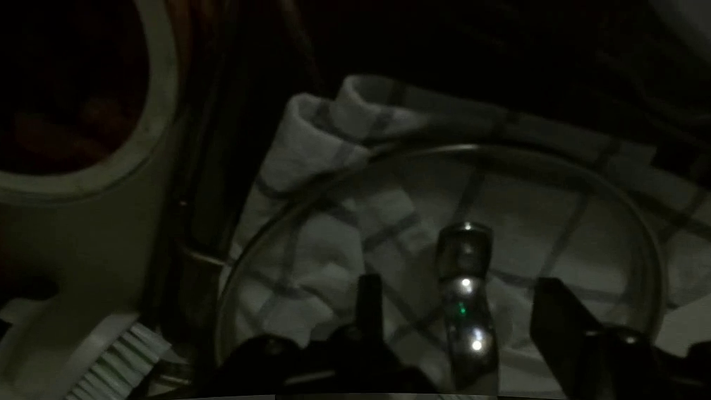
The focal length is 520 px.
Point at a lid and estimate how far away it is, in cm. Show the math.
Pixel: (417, 268)
Endpoints: (245, 249), (664, 282)
Size in pixels = √((664 − 245)² + (282 − 249)²) = 420 px
Actual size ≈ 14.7 cm
Depth = focal length × actual size / size in pixels = 520 × 14.7 / 420 = 18.2 cm
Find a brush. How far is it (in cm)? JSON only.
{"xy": [117, 367], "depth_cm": 21.3}
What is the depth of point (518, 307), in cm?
19.1
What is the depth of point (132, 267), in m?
0.23
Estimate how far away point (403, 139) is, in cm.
15.0
